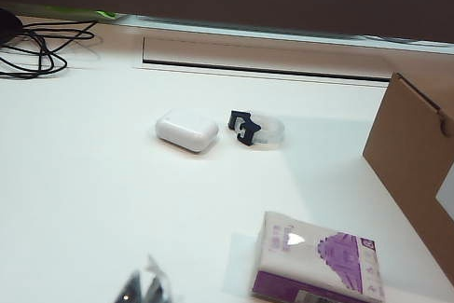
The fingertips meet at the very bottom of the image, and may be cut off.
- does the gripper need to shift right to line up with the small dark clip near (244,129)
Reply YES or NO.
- YES.
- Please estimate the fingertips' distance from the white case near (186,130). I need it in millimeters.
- Looks like 300 mm.
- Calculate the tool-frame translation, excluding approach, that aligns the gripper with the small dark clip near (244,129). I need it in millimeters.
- It's 63 mm right and 124 mm down.
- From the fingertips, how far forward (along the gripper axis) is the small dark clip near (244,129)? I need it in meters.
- 0.293 m more.
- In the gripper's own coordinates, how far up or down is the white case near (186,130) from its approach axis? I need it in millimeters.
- It's 116 mm down.
